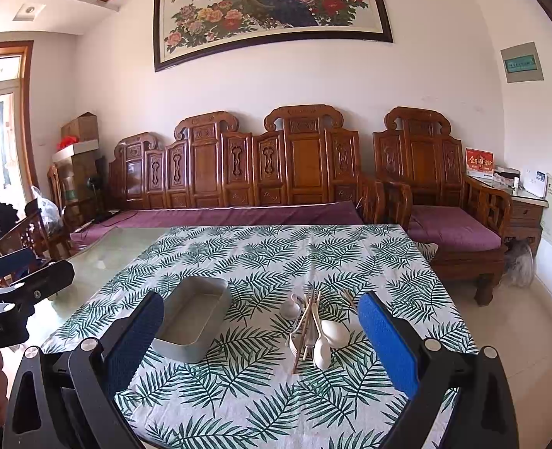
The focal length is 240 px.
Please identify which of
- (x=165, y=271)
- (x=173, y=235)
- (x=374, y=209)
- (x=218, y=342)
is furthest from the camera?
(x=374, y=209)

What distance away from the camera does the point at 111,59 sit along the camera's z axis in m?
1.456

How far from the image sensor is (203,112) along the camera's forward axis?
1.566 m

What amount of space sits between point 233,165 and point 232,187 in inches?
5.81

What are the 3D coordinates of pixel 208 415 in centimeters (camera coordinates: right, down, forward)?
(-9.7, 28.9, 26.3)

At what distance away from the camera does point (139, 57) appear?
4.706ft

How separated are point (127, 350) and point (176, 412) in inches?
12.69

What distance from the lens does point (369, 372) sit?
32.1 centimetres

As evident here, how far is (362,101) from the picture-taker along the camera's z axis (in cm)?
136.3

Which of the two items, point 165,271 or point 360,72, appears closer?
point 165,271

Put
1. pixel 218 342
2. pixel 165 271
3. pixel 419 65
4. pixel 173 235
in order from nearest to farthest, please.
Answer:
pixel 218 342
pixel 165 271
pixel 173 235
pixel 419 65

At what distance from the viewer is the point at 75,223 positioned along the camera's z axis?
4.701ft

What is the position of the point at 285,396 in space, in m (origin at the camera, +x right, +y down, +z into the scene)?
(0.018, 0.266, 0.299)

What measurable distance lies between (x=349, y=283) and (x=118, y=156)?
213.2cm

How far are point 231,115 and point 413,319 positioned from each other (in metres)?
1.574

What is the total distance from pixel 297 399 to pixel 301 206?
4.077ft

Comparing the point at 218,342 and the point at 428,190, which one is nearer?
the point at 218,342

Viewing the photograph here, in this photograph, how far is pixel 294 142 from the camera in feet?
4.876

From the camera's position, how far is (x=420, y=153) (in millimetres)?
1326

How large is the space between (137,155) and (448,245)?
87.80 inches

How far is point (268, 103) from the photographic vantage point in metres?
1.477

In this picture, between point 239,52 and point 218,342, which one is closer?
point 218,342

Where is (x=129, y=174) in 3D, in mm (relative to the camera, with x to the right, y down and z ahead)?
(-1273, -445, 1765)
